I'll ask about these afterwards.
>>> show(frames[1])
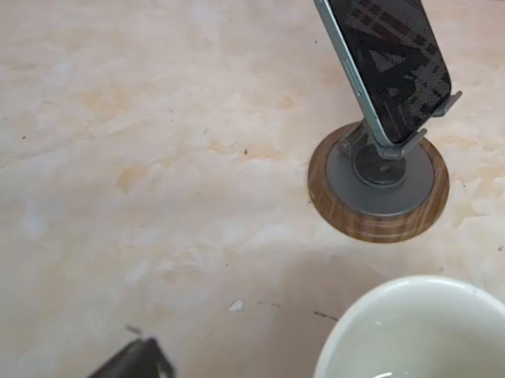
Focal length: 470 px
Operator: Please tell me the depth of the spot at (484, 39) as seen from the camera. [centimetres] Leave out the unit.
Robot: 39.2
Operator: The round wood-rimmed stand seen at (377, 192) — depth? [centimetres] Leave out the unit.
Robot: 29.1
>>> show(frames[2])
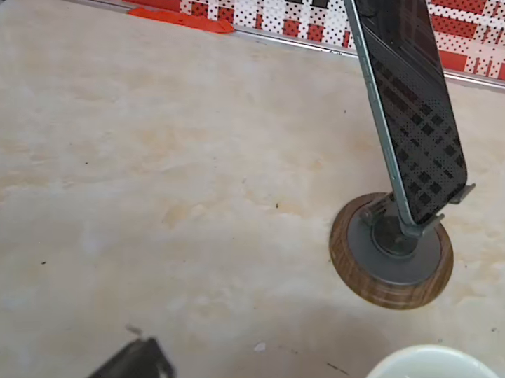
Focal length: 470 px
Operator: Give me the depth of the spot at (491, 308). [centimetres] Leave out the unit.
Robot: 32.4
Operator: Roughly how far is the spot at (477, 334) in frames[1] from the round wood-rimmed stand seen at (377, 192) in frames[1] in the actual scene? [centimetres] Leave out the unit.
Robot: 13.1
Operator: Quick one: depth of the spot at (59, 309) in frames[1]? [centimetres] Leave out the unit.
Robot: 28.7
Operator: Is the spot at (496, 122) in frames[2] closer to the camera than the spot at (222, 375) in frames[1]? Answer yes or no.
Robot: no
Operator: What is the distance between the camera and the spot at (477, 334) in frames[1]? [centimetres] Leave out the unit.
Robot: 16.9
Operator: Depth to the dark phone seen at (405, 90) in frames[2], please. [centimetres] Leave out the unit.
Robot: 27.1
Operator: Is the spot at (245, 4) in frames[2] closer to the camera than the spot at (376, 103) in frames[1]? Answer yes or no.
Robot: no
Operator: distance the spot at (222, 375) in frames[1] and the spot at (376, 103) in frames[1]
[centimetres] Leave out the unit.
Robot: 14.3
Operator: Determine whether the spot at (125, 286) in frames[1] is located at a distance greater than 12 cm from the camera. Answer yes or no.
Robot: yes
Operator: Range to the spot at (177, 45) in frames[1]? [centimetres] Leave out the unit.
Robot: 41.6
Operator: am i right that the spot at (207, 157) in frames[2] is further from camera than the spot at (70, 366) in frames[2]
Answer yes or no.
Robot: yes
